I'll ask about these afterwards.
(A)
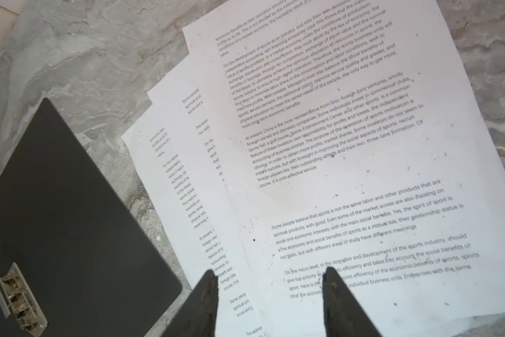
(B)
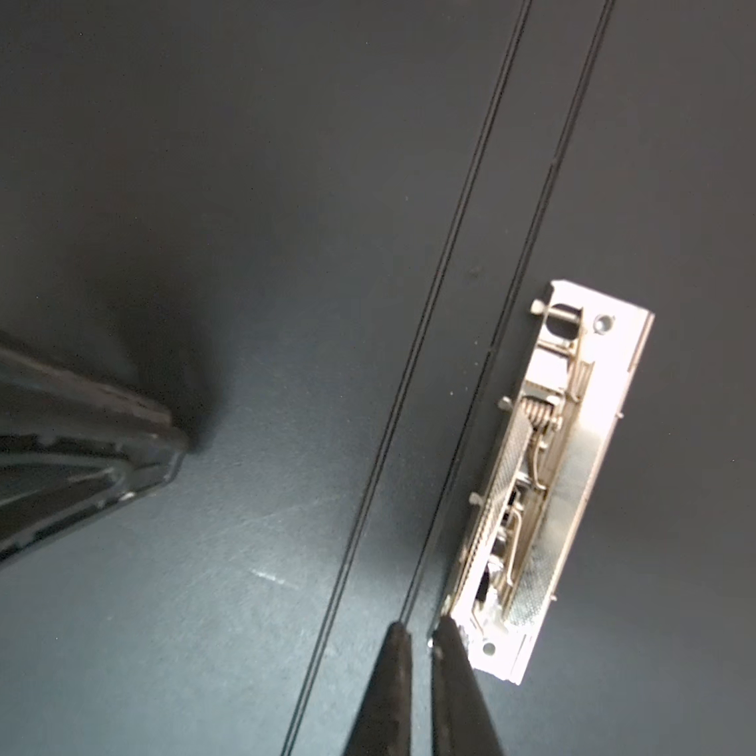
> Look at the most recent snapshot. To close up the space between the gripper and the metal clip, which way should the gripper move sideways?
right
